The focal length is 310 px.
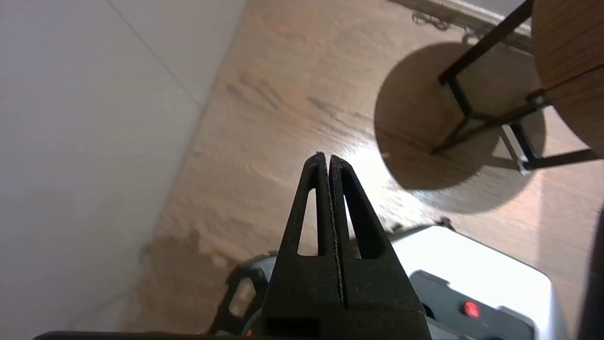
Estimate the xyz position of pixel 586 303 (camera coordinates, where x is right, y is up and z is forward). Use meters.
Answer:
(0.781, -0.360, 0.850)

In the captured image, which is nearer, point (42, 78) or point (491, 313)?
point (42, 78)

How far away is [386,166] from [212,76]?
55.4cm

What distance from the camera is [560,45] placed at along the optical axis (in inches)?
15.91

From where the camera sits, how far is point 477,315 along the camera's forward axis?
22.57 inches

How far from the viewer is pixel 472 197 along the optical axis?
34.41 inches

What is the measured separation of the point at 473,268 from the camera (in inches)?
23.02

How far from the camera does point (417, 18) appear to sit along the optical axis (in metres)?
0.94

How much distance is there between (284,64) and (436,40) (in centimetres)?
46.9

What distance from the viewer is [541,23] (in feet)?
1.42

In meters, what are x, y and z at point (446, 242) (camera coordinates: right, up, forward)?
(0.275, -0.132, 0.591)

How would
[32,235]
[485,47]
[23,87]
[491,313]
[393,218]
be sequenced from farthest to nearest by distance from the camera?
[393,218] → [485,47] → [491,313] → [32,235] → [23,87]

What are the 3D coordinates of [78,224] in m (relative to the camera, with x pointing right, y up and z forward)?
(-0.404, -0.091, 0.545)

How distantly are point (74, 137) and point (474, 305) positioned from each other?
74.2 cm

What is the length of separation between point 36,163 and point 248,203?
0.50m

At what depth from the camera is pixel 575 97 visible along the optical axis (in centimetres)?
40.4

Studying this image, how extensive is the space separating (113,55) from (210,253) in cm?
54.2

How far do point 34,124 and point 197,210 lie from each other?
0.49 metres

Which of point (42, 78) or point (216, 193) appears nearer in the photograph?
point (42, 78)

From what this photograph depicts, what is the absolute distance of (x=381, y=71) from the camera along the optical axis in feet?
2.99

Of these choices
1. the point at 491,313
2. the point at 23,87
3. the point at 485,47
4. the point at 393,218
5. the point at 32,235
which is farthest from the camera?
the point at 393,218

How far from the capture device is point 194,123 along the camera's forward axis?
0.86 metres
